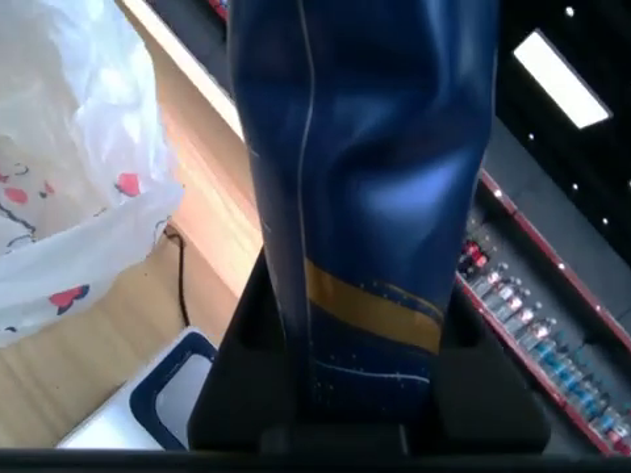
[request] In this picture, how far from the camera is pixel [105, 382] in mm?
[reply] 298 millimetres.
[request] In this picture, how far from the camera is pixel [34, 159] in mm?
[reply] 355 millimetres.
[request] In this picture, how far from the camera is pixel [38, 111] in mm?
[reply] 346 millimetres.
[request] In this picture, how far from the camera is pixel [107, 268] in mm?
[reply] 245 millimetres.
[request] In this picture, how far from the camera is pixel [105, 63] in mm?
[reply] 338 millimetres.
